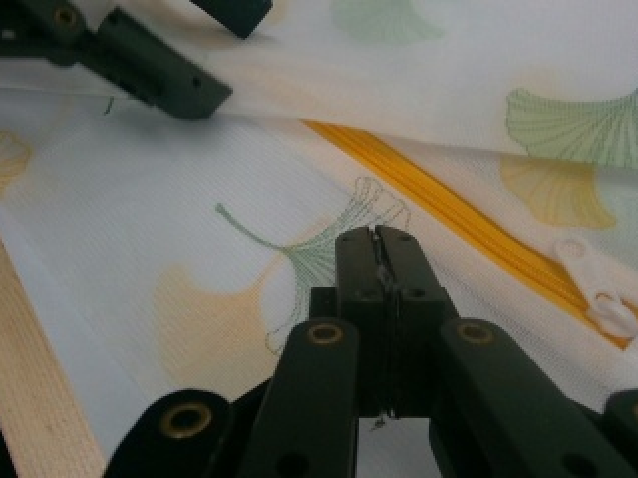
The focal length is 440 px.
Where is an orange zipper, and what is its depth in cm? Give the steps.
Location: (453, 214)
Endpoints: (326, 123), (586, 305)
Size in pixels = sqrt((586 - 326)**2 + (305 - 123)**2) = 317 px
Physical size ~ 9.3 cm
Depth = focal length * physical size / size in pixels = 440 * 9.3 / 317 = 12.9 cm
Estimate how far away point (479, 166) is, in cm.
12.9
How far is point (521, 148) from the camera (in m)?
0.129
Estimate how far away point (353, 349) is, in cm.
6.5
